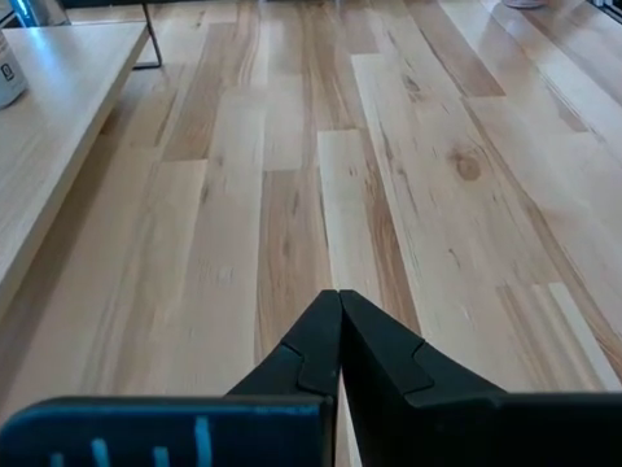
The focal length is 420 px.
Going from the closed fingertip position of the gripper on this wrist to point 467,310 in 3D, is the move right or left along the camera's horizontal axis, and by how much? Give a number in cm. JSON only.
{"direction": "right", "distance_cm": 7.7}

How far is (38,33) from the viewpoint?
16.06 inches

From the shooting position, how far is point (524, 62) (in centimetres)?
43.0

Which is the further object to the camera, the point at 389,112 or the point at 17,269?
the point at 389,112

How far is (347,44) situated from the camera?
474mm

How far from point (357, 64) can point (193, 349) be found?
0.343m

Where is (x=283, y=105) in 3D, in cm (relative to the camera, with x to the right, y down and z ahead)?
(-2.6, -11.7, 38.5)

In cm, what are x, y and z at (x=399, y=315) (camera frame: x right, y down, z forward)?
(4.8, 4.5, 22.8)

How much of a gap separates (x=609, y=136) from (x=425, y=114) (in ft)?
0.474

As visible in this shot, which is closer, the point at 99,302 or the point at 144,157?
the point at 99,302

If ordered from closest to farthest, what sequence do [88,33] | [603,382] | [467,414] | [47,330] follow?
[467,414]
[603,382]
[47,330]
[88,33]

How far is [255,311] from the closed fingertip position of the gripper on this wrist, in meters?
0.130

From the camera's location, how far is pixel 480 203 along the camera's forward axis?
0.289m

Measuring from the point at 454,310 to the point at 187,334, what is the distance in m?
0.145

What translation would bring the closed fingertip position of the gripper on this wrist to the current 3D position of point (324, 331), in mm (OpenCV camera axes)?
(-5, -2, -31)

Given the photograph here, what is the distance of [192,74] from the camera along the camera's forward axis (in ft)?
1.425

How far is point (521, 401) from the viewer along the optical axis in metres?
0.035

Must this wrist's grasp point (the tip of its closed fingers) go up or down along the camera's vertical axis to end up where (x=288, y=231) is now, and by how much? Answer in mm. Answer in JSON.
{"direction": "up", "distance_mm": 21}

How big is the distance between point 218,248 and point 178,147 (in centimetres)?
12.4

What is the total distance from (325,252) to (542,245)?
5.26 inches

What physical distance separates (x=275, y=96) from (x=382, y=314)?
0.344 meters

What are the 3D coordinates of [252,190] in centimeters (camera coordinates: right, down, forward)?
(-4.3, -3.1, 30.4)

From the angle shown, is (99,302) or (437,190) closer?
(99,302)

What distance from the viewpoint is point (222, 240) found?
27.0 cm

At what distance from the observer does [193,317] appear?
9.07 inches

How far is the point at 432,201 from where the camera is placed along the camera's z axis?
11.42 inches

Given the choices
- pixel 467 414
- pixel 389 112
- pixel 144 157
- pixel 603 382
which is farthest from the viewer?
pixel 389 112
